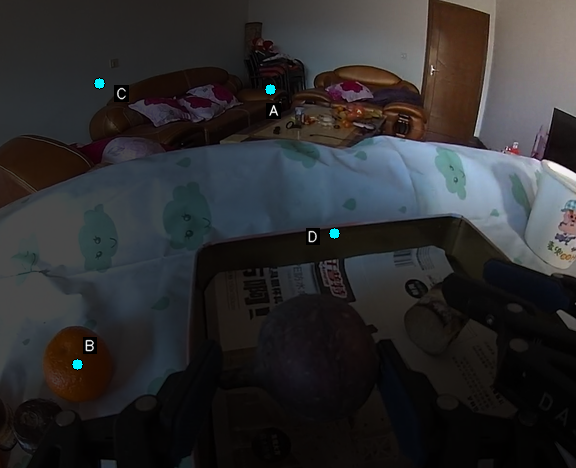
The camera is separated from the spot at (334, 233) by nineteen centimetres.
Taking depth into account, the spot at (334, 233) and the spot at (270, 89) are three hundred seventy-one centimetres apart.
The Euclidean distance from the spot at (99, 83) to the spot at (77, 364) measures two hundred seventy-nine centimetres.
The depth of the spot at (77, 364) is twelve centimetres.
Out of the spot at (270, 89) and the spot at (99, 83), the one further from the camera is the spot at (270, 89).
